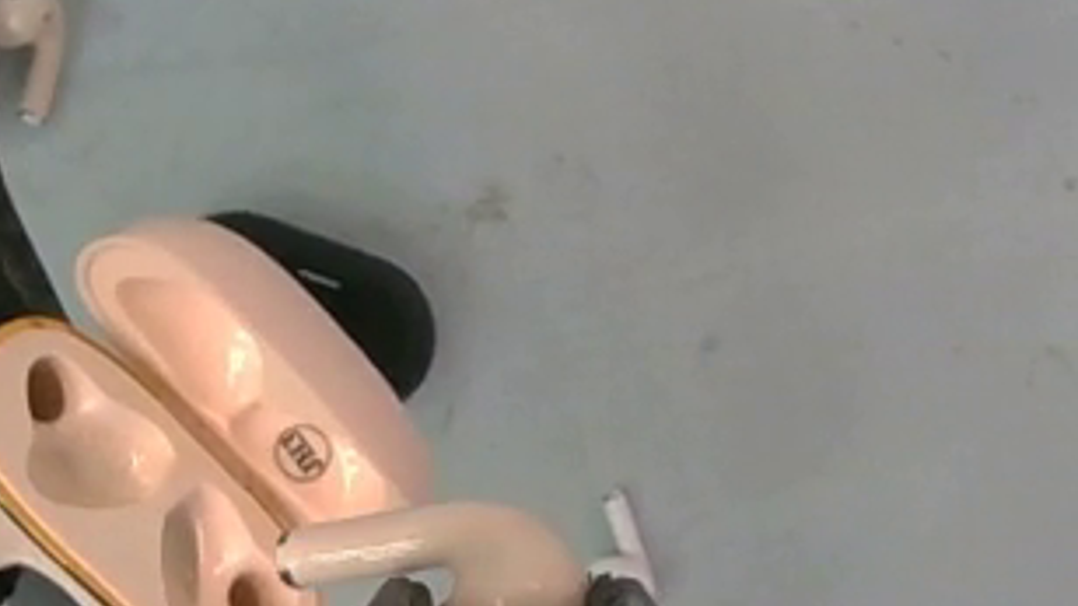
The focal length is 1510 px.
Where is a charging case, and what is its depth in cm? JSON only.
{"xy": [138, 450], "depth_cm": 17.5}
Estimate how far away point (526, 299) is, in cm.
39.1
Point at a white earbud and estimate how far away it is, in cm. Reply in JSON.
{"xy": [26, 22], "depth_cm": 34.1}
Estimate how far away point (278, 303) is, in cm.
17.0
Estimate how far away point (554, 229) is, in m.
0.395
